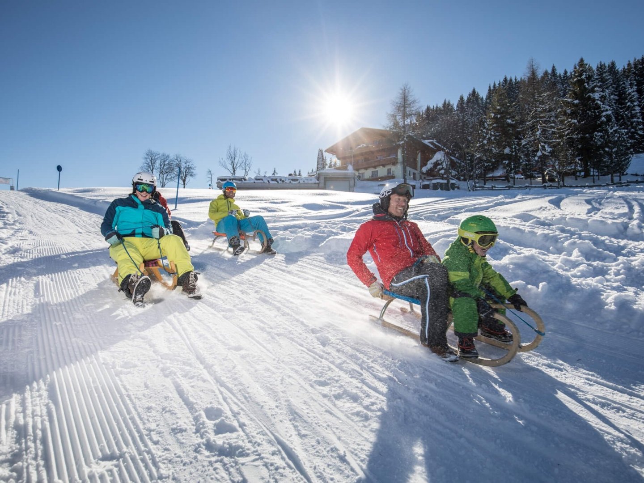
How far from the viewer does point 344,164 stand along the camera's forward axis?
51531 mm

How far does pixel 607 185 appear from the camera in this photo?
2477cm

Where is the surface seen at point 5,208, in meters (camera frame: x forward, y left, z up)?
(11.20, 11.96, 1.26)

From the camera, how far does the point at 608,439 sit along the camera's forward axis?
174cm

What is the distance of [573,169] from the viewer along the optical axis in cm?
3272

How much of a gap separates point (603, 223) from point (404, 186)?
573 centimetres

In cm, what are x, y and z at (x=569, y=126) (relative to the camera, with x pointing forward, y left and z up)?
(3052, -2555, 1187)

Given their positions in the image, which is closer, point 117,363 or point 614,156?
point 117,363

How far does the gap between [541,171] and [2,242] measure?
46715 millimetres

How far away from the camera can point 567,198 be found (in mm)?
10094

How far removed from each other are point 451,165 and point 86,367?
5200 centimetres

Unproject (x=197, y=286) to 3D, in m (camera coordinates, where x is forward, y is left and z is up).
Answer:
(3.84, 1.61, -0.58)

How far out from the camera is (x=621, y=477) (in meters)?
1.50

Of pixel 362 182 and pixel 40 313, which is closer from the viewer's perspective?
pixel 40 313

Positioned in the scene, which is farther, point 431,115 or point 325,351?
point 431,115

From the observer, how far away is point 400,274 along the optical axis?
2939 millimetres

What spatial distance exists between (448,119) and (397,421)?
53610 mm

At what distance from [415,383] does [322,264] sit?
3.37 meters

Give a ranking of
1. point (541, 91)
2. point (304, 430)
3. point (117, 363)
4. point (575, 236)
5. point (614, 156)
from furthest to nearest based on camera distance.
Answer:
point (541, 91)
point (614, 156)
point (575, 236)
point (117, 363)
point (304, 430)

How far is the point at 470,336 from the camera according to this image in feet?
8.12

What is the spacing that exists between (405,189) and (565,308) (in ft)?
7.97

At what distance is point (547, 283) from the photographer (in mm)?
3891

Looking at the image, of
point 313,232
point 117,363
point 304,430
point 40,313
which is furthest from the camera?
point 313,232
